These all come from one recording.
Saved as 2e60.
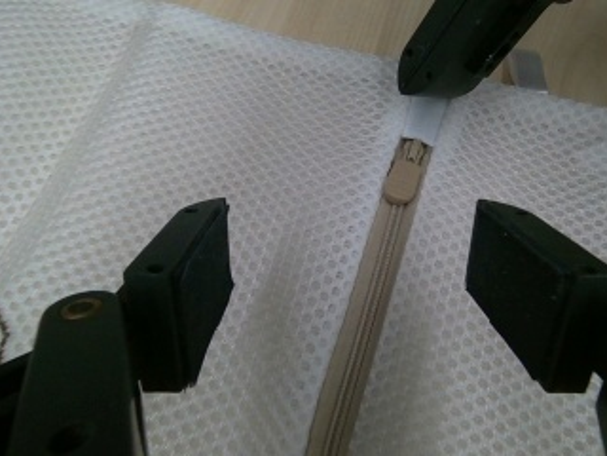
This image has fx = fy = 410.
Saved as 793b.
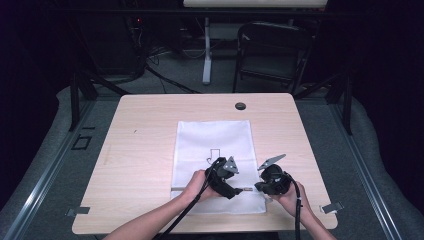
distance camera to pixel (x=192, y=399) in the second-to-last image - 119 mm
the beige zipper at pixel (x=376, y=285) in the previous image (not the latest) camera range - 131 mm
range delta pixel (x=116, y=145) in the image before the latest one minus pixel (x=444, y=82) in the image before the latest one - 26 mm
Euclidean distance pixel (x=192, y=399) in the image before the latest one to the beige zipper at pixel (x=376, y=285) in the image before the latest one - 64 mm
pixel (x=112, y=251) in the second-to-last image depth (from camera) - 134 mm
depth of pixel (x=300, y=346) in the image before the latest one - 124 mm
